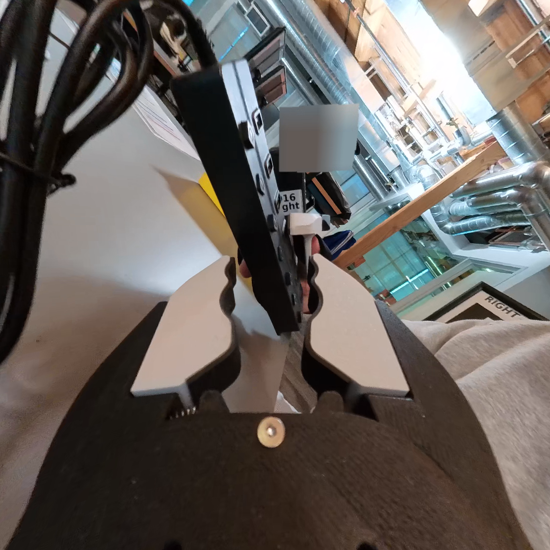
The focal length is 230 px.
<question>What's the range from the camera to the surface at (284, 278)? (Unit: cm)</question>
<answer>The surface at (284, 278) is at a depth of 14.4 cm.</answer>
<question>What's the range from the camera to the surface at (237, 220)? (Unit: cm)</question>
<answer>The surface at (237, 220) is at a depth of 11.6 cm.</answer>
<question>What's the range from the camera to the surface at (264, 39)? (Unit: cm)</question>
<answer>The surface at (264, 39) is at a depth of 89.5 cm.</answer>
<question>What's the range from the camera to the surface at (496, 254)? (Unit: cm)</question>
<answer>The surface at (496, 254) is at a depth of 316.8 cm.</answer>
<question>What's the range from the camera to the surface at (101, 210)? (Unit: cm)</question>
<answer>The surface at (101, 210) is at a depth of 20.1 cm.</answer>
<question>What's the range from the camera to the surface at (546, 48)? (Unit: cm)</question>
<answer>The surface at (546, 48) is at a depth of 212.7 cm.</answer>
